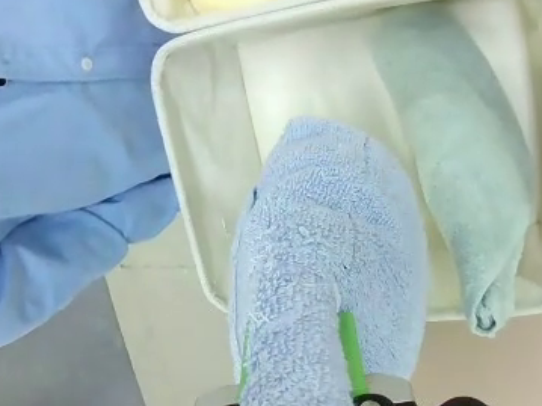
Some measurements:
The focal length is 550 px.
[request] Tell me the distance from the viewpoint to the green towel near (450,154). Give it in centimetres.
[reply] 33.4 centimetres from the camera.
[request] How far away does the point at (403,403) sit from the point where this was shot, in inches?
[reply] I'd estimate 4.4 inches.
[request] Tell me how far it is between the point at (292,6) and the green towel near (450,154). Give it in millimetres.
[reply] 137 millimetres or so.
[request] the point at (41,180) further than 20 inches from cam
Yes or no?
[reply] No
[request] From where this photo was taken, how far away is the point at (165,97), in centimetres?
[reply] 38.5 centimetres.
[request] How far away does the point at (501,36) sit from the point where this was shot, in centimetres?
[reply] 40.4 centimetres or so.
